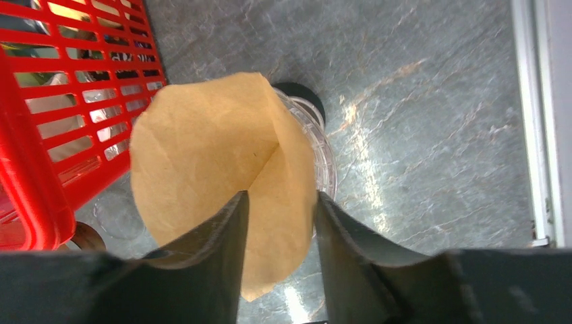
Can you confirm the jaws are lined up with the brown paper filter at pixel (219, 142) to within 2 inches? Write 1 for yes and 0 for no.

1

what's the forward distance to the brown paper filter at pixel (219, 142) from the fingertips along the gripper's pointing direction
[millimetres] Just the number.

19

